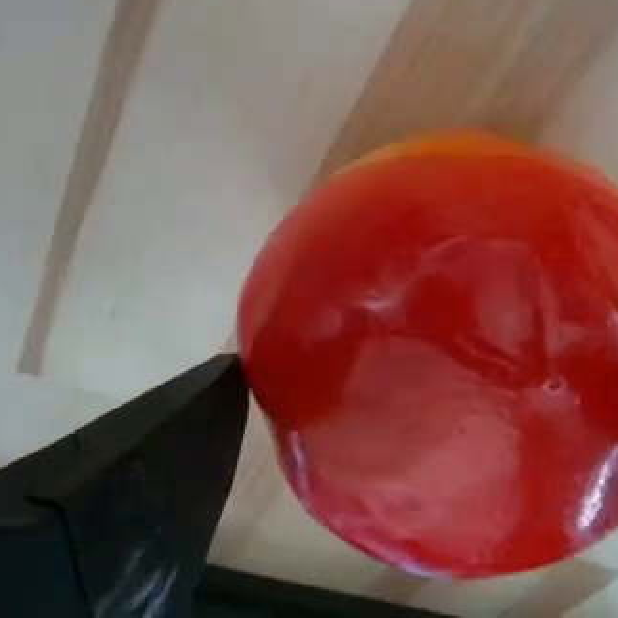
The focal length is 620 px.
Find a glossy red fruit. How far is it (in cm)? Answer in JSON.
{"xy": [463, 312], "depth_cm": 8.2}
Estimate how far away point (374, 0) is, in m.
0.107
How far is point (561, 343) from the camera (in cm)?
8.4
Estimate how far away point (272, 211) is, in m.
0.132
